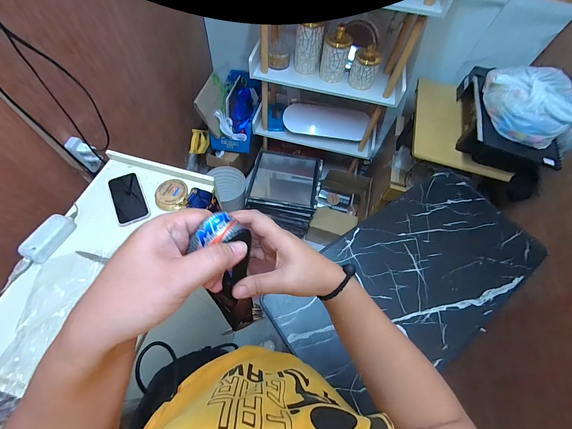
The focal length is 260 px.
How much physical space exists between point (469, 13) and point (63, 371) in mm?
1576

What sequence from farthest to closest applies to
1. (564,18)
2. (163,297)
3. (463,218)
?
(564,18), (463,218), (163,297)

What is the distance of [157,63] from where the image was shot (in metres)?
1.067

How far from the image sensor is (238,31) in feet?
4.566

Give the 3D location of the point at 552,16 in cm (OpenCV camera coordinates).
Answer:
(105.0, -78.0, 102.6)

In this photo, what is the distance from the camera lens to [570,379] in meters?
0.659

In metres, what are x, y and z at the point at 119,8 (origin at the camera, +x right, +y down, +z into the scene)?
(-0.522, -0.648, 0.818)

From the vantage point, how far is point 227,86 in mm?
1382

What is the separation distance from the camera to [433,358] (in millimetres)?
631

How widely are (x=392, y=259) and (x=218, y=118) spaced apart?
103.4 centimetres

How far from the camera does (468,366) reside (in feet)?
2.965

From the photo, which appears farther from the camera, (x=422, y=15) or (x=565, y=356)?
(x=422, y=15)

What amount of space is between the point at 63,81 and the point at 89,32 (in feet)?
0.614

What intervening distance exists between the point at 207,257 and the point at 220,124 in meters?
1.242

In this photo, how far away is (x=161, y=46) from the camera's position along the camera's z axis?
42.35 inches

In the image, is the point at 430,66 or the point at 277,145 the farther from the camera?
the point at 277,145

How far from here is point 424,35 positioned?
116.3 cm

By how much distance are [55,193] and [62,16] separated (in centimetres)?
46.3

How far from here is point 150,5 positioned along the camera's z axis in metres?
0.961

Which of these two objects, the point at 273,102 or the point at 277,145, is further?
the point at 277,145

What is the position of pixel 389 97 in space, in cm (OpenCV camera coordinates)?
(42.5, -48.0, 106.6)

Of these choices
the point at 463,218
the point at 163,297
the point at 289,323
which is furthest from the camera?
the point at 463,218

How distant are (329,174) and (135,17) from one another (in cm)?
108.0
